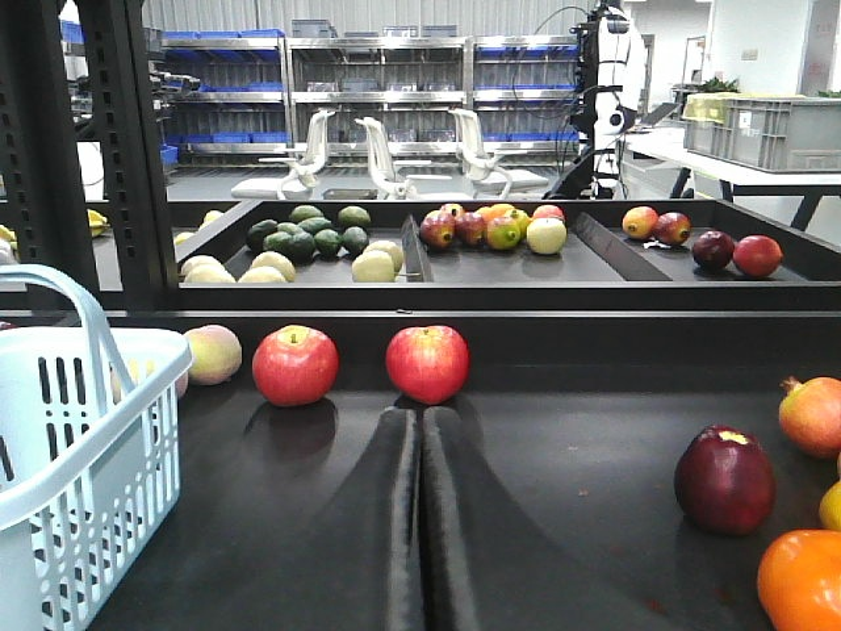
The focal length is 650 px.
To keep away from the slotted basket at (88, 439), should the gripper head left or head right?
Right.

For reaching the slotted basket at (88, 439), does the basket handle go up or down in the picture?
Down.

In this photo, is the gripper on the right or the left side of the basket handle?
Right.

